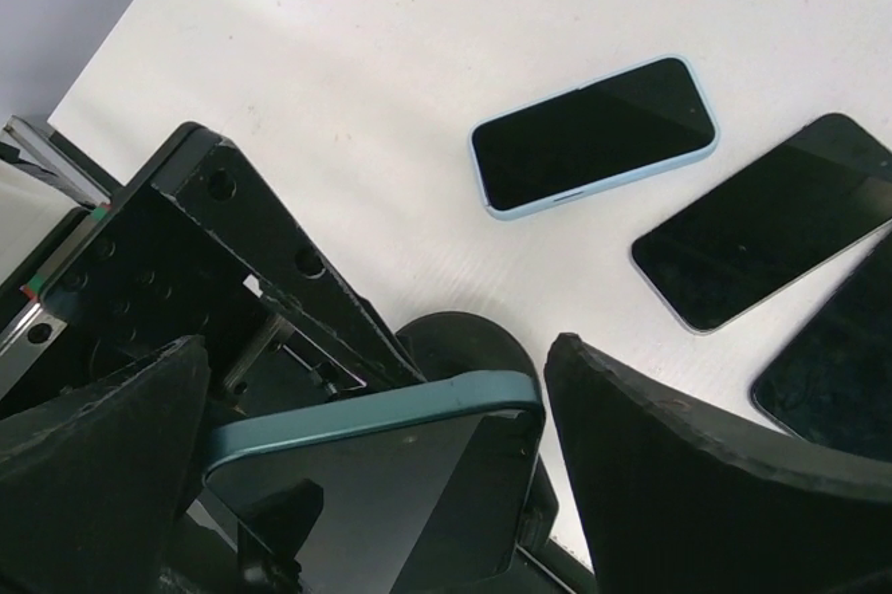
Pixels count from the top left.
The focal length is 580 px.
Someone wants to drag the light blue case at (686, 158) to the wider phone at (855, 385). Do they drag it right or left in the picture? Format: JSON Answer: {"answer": "right"}
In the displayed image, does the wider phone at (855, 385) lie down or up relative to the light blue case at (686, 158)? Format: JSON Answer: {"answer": "down"}
